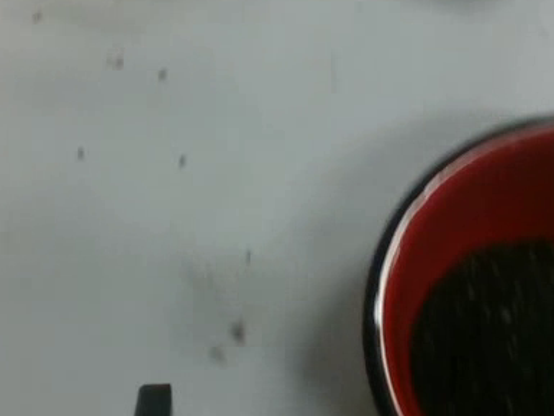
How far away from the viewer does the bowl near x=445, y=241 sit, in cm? 31.6 centimetres
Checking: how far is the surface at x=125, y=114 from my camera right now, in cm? 36.9 centimetres
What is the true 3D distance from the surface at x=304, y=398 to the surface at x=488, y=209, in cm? 9.6 centimetres
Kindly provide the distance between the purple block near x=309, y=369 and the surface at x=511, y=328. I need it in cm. Not in the image
